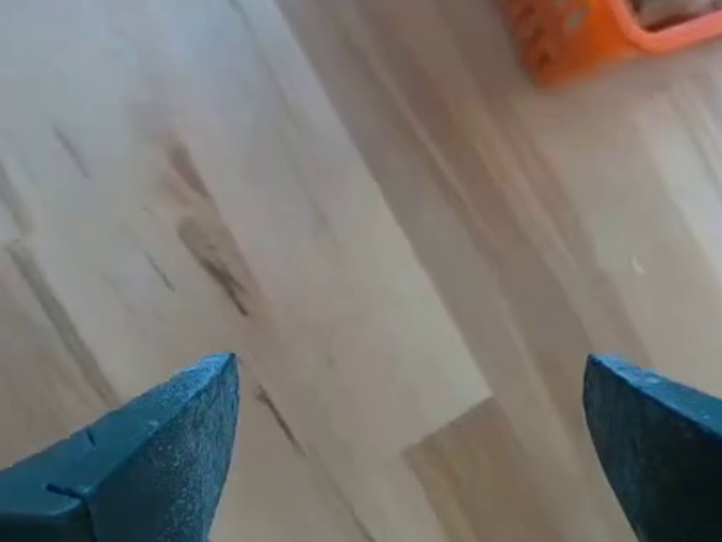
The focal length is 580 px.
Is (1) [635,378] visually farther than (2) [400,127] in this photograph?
No

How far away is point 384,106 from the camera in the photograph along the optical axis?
0.177 m

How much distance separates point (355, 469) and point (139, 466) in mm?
102

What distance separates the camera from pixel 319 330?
6.50 inches

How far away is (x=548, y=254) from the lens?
18.1cm

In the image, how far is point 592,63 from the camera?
0.150 metres

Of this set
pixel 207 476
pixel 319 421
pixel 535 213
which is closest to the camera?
pixel 207 476

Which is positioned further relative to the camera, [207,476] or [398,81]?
[398,81]

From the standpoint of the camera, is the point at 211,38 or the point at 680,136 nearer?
the point at 211,38

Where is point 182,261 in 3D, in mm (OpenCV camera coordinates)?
(-49, -3, 160)

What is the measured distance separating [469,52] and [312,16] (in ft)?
0.165

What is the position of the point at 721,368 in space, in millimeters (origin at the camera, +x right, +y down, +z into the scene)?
(117, 32, 187)

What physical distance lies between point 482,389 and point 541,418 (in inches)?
0.81

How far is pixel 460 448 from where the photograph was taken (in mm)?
168

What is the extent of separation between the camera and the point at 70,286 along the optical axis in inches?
6.07

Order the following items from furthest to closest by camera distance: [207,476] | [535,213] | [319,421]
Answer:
1. [535,213]
2. [319,421]
3. [207,476]

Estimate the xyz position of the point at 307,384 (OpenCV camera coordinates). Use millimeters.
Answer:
(-15, 32, 163)

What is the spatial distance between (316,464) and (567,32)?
0.444ft

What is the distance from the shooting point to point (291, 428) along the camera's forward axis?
160 millimetres

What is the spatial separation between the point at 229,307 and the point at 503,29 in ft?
0.406

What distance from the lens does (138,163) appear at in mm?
161

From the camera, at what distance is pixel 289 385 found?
0.162 meters

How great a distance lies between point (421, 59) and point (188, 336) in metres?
0.109
